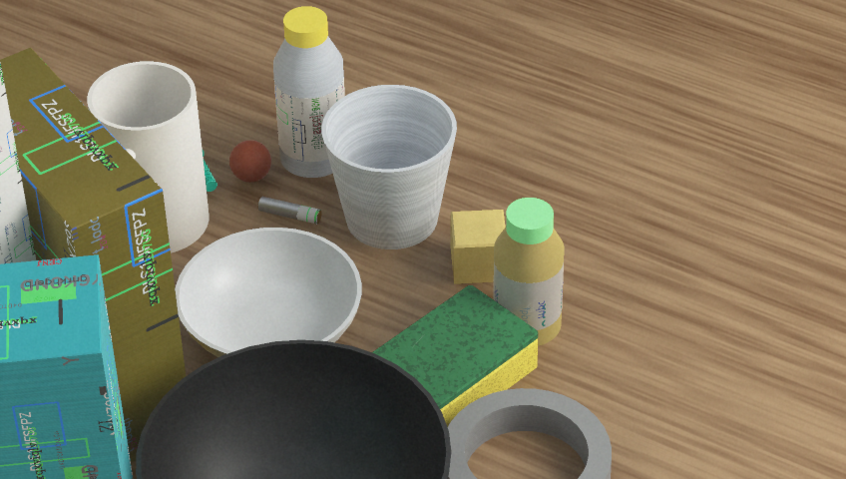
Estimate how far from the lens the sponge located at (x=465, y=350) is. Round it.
Its depth is about 144 centimetres.
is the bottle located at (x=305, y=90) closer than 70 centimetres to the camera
Nope
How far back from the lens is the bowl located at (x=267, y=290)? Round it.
152 centimetres or so.
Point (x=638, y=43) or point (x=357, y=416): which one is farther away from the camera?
Point (x=638, y=43).
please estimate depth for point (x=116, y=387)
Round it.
Its depth is about 129 centimetres.
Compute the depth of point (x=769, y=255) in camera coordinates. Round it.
I'd estimate 155 centimetres.
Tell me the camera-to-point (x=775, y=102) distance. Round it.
I'd say 167 centimetres.
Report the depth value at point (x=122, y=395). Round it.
Depth: 138 centimetres.
